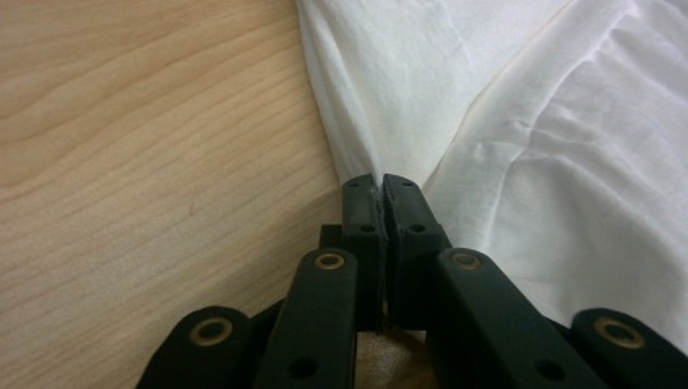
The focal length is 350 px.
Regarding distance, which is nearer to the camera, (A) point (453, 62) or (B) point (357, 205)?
(B) point (357, 205)

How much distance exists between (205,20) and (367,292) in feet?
0.41

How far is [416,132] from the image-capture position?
0.12 m

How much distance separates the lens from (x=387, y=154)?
4.54 inches

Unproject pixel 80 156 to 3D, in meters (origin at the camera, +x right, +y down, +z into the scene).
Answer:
(-0.081, -0.012, 0.108)

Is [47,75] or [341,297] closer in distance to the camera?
[341,297]

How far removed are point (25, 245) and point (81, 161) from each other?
28 millimetres

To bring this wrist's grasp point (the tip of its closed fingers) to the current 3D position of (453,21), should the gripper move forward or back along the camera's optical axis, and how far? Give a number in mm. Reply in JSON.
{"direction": "forward", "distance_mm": 49}

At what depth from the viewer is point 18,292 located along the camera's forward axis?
0.09m

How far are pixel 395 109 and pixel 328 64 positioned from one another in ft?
0.10

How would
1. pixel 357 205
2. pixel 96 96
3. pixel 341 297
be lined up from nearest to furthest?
pixel 341 297 < pixel 357 205 < pixel 96 96

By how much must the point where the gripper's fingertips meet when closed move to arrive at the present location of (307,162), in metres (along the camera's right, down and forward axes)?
(-0.023, -0.018, 0.012)

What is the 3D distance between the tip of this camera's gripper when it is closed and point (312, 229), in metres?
0.02

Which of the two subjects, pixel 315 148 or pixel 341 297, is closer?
pixel 341 297

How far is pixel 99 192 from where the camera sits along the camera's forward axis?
10.5 cm

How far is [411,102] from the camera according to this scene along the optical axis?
13.2cm

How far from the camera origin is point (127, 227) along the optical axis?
4.05 inches

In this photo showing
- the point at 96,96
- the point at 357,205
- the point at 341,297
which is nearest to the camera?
the point at 341,297

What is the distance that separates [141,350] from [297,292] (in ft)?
0.19

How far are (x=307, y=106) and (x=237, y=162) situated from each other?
3.3 centimetres

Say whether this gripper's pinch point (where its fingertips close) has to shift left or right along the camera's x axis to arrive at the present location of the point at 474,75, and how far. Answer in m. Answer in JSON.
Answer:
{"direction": "right", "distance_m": 0.047}

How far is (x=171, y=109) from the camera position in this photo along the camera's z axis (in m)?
0.12

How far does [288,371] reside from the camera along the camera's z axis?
1.86 inches

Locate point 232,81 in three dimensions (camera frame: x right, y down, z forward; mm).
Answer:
(-40, -41, 129)

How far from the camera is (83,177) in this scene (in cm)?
10.6

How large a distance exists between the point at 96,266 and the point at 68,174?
0.03m

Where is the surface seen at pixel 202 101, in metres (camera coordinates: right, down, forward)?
(-0.050, -0.033, 0.124)
